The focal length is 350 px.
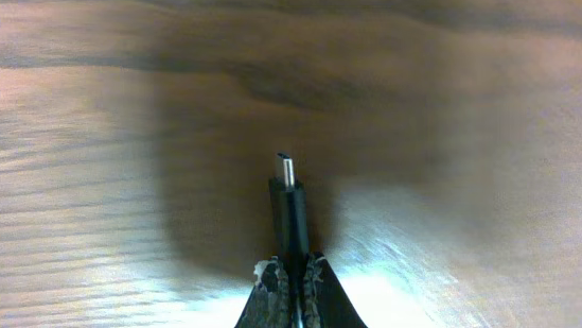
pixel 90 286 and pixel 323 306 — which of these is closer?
pixel 323 306

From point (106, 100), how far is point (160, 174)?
2.2 centimetres

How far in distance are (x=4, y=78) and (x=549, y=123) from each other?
0.136 m

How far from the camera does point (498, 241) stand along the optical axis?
9.6 cm

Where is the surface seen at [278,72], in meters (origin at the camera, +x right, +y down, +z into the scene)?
(-0.003, -0.022, 0.083)

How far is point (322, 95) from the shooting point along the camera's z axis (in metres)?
0.084

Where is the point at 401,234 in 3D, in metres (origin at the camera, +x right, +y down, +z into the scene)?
(0.030, 0.019, 0.095)

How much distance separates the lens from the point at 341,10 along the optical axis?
7.9 centimetres

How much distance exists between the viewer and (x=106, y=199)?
0.297ft

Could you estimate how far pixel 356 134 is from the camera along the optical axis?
0.087 m

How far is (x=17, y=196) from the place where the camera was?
0.090 metres

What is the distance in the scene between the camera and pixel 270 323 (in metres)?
0.067

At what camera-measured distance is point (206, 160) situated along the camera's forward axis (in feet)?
0.290

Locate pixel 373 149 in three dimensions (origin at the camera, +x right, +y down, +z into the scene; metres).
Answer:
(0.021, -0.004, 0.088)

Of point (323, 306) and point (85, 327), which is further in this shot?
point (85, 327)

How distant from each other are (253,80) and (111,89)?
0.114ft

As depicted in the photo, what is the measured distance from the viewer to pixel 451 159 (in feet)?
0.293

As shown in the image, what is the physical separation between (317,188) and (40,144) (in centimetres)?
7.2

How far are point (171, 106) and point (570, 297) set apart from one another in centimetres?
12.5

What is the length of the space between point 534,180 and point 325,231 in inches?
2.25
